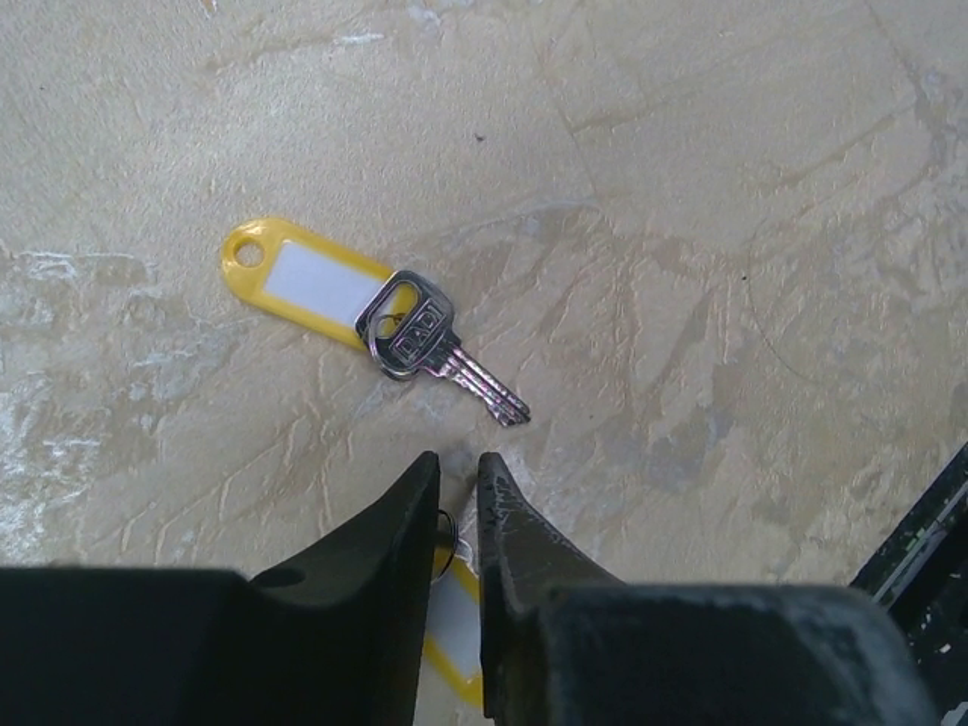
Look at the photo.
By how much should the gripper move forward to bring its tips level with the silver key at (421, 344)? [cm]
2.4 cm
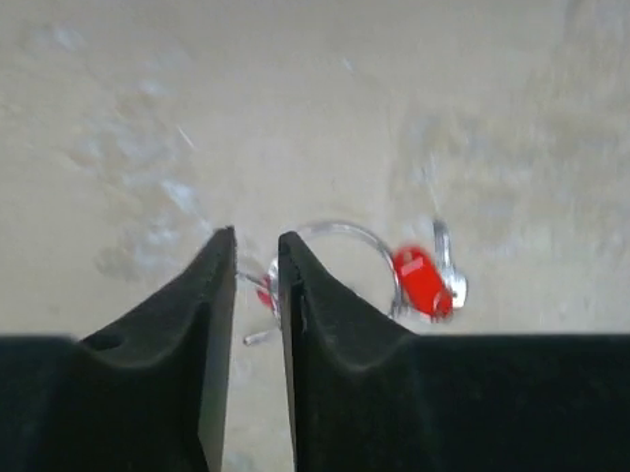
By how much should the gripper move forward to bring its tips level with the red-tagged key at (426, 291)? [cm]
7.5 cm
